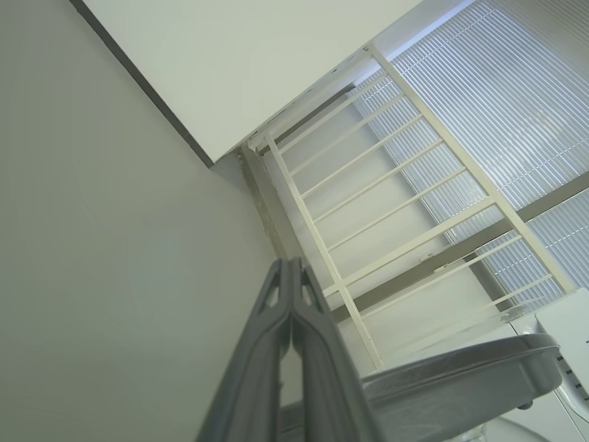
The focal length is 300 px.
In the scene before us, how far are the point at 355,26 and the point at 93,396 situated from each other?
1.32 m

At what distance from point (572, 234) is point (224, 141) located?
140.1cm

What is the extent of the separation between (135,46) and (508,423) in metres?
1.55

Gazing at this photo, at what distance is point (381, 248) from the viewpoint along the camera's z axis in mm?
1309

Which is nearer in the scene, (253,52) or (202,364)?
(202,364)

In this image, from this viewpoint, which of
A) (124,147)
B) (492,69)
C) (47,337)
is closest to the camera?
(47,337)

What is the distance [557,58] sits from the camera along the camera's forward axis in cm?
113.2

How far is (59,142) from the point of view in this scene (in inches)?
30.25

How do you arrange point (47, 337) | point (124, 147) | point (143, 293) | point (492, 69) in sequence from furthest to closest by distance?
point (492, 69)
point (124, 147)
point (143, 293)
point (47, 337)

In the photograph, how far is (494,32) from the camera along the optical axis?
49.06 inches

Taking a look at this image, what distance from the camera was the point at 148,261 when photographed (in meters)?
0.80

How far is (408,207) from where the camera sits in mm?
1289

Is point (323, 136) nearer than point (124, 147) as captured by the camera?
No

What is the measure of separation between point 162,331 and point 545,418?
0.74 metres

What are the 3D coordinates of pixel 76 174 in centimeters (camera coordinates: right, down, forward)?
(-56.2, -11.9, 76.1)

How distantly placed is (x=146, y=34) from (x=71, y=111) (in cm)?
50.0

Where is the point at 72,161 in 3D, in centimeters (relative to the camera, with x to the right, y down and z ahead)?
(-58.3, -15.7, 77.3)

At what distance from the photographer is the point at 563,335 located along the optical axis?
0.44 meters

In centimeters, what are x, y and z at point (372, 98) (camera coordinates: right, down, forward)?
(37.1, -58.3, 140.8)

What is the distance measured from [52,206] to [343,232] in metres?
1.05

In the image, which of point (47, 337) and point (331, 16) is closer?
point (47, 337)

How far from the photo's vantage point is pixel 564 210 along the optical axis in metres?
1.06

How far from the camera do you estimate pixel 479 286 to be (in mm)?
1148
